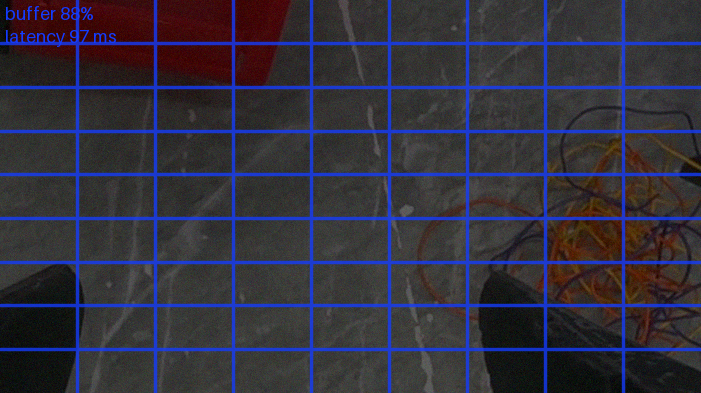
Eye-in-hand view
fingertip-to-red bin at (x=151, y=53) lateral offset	0.069 metres left
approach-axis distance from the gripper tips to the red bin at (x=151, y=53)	0.176 metres
